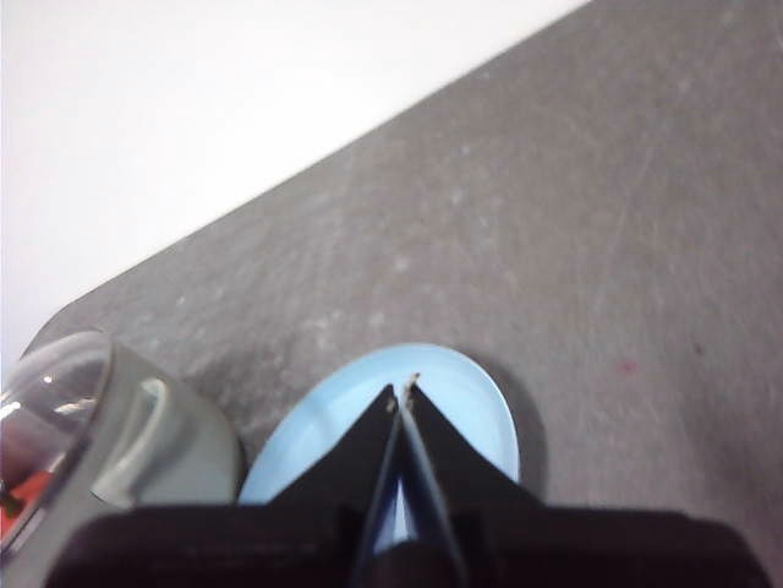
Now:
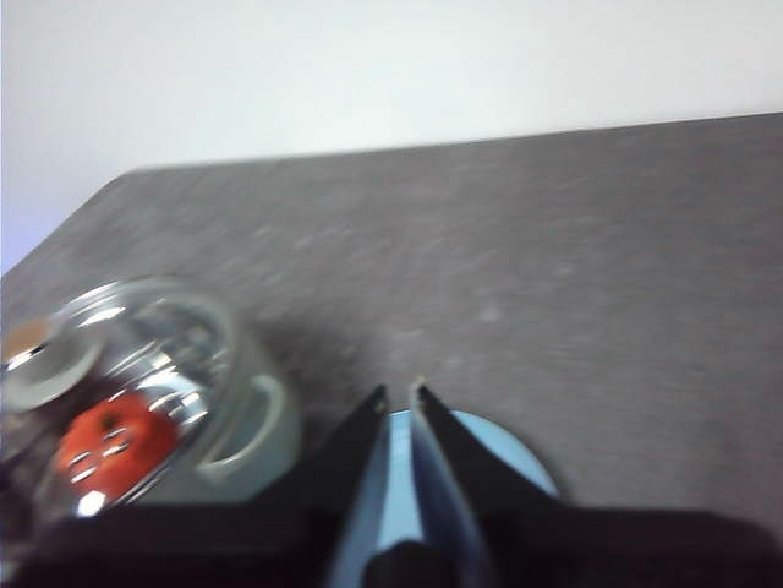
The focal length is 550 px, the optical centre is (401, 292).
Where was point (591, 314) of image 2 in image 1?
[492, 218]
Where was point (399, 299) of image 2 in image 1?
[315, 293]
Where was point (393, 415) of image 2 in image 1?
[321, 390]
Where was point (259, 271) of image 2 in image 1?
[184, 333]
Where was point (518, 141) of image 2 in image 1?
[393, 120]
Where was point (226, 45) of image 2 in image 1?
[95, 147]
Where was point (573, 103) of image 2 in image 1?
[426, 63]
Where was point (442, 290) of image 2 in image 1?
[353, 267]
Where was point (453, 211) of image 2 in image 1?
[349, 200]
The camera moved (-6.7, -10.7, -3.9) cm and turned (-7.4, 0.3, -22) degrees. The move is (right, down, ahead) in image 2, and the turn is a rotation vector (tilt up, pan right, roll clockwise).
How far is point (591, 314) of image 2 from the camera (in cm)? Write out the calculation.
Same point in image 1: (492, 218)
Lens distortion: small
Corrected for the turn = (492, 218) rotated by (7.4, -0.3, 22) degrees = (526, 186)
Shift in y = 186 - 314 = -128 px
Pixels from centre = 186 - 292 = -106 px
Depth = (focal length × move down - pixels from centre × move ahead) / shift = (550 × (-10.7) - (-106) × (-3.9)) / (-128) = (-5885 - 413.4) / (-128) = -6298.4 / (-128) = 49.2 cm
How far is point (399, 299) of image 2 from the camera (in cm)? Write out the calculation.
Same point in image 1: (315, 293)
Lens distortion: small
Corrected for the turn = (315, 293) rotated by (7.4, -0.3, 22) degrees = (331, 190)
Shift in y = 190 - 299 = -109 px
Pixels from centre = 190 - 292 = -102 px
Depth = (focal length × move down - pixels from centre × move ahead) / shift = (550 × (-10.7) - (-102) × (-3.9)) / (-109) = (-5885 - 397.8) / (-109) = -6282.8 / (-109) = 57.6 cm
